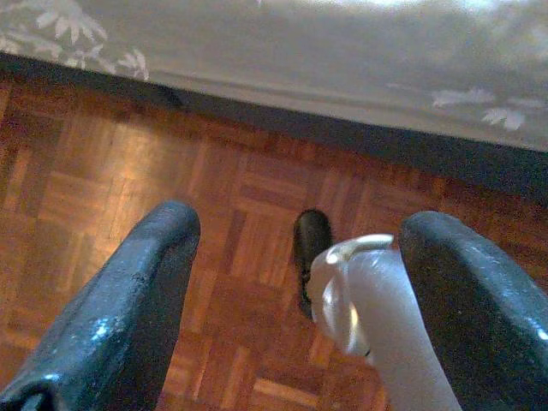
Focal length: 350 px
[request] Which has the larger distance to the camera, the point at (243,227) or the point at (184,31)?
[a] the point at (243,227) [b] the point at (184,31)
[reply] [a] the point at (243,227)
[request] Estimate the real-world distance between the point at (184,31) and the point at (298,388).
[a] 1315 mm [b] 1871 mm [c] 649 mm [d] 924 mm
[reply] [c] 649 mm
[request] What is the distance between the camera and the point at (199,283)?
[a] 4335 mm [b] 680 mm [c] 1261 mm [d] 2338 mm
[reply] [b] 680 mm
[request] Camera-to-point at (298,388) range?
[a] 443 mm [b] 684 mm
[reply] [b] 684 mm
